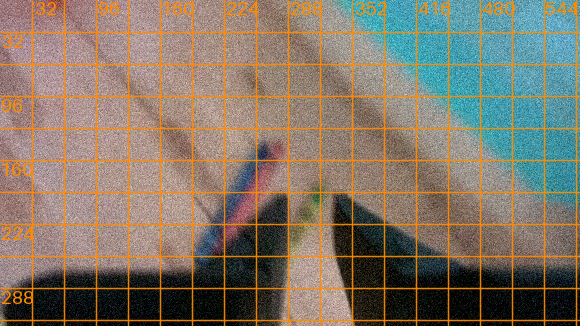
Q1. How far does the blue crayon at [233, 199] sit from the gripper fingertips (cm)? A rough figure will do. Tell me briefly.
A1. 10 centimetres in a straight line.

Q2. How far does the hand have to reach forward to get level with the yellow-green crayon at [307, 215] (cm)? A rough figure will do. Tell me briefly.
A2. Estimated 7 centimetres.

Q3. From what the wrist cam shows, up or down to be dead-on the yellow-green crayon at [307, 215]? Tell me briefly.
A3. Direction: down.

